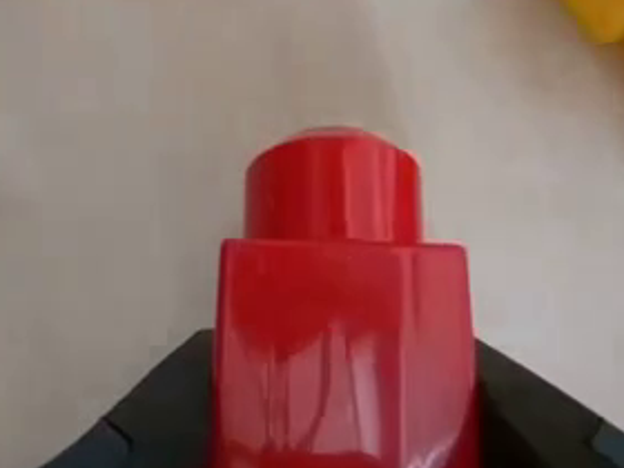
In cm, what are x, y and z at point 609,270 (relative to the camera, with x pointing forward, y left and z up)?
(13.9, -5.6, -0.7)

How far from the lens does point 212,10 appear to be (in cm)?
15.1

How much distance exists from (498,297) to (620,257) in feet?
0.084

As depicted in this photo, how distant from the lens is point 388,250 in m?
0.088

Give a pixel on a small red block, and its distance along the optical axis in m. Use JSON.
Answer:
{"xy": [339, 395], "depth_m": 0.082}

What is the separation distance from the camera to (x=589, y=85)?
0.500ft

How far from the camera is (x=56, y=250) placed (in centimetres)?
13.0

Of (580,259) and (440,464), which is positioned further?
(580,259)

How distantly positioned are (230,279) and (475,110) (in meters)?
0.081

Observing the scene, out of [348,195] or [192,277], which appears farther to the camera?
[192,277]

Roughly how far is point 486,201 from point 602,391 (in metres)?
0.040

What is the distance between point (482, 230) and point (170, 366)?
73mm

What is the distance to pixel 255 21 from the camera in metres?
0.150

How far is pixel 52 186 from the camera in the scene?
0.134 m

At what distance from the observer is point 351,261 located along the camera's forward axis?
87 millimetres

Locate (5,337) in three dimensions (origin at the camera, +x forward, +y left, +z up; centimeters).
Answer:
(12.4, 5.5, -1.8)

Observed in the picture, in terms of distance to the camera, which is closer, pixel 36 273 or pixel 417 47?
pixel 36 273

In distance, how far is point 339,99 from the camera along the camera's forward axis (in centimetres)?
14.6
